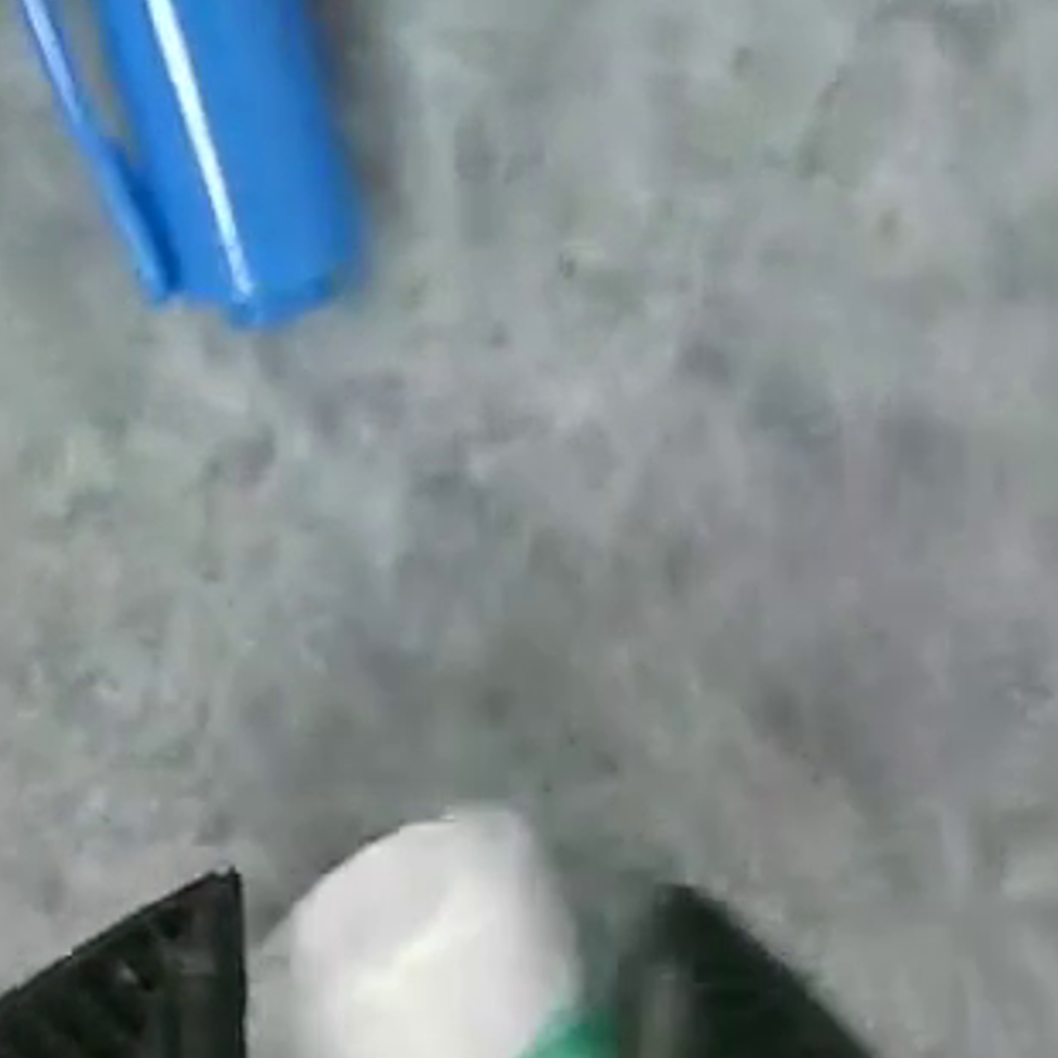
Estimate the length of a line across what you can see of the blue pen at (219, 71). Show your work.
Physical span: about 1.6 cm
Edges: (63, 109), (315, 48)
Span in pixels = sqrt((315 - 63)^2 + (109 - 48)^2) = 259 px
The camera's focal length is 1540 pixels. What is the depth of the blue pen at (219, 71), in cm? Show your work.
Depth = focal length * physical span / span in pixels = 1540 * 1.6 / 259 = 9.5 cm
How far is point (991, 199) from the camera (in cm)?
10.4
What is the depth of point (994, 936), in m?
0.127
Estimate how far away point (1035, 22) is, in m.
0.099
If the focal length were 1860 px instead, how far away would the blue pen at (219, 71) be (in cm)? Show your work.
Depth = focal length * physical span / span in pixels = 1860 * 1.6 / 259 = 11.5 cm
